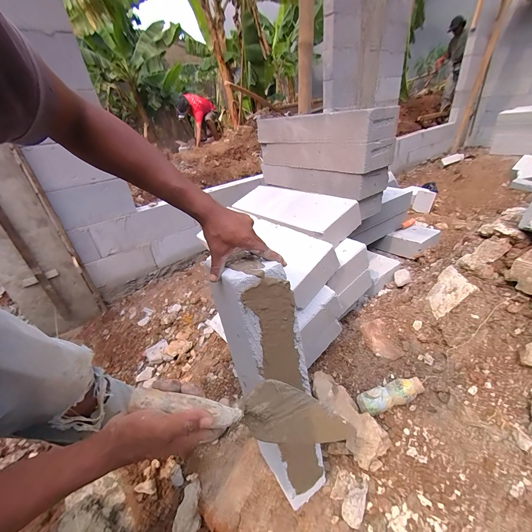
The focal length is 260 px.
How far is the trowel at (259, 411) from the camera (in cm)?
35.9
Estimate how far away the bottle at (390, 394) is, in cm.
71.6
